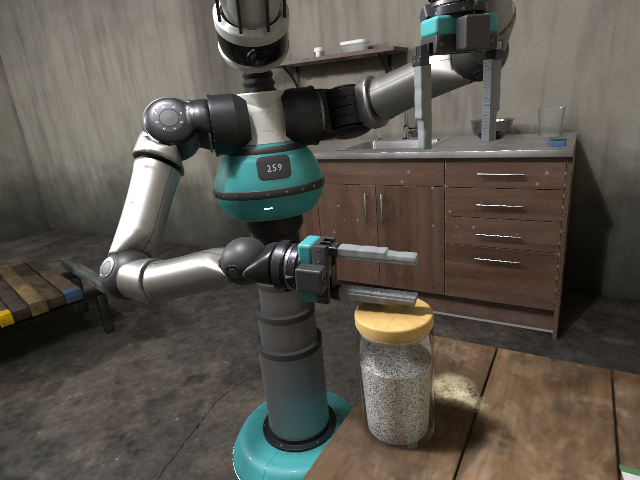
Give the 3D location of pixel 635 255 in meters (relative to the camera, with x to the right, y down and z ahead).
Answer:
(1.680, 0.083, 2.350)

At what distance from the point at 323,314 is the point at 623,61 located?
198.6cm

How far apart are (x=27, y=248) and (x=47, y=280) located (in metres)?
2.409

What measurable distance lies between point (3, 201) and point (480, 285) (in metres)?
5.002

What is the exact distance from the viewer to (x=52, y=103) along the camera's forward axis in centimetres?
446.6

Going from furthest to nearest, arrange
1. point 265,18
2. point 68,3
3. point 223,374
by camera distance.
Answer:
point 68,3
point 223,374
point 265,18

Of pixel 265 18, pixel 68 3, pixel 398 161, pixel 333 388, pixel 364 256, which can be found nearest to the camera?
pixel 364 256

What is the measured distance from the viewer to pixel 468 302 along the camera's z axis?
2.351 meters

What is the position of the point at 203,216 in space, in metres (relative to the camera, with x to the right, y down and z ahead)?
(-1.027, -0.207, 3.891)

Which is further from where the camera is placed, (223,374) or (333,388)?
(223,374)

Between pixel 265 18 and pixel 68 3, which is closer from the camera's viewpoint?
pixel 265 18

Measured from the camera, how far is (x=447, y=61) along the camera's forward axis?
0.753 m

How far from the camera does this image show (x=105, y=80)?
397.1 cm

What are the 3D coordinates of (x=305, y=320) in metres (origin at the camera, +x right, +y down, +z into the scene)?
(-0.033, 0.184, 1.008)

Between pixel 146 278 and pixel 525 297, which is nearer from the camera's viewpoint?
pixel 146 278

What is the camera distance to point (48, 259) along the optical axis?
405.6 cm

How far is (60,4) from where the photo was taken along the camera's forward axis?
12.966 feet

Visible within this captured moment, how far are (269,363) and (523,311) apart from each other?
165.3cm

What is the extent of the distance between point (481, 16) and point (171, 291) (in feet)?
1.795

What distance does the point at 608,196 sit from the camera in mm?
2327

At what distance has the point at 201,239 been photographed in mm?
3997

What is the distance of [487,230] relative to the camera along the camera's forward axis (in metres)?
2.118

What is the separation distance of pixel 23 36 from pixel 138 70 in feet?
5.367
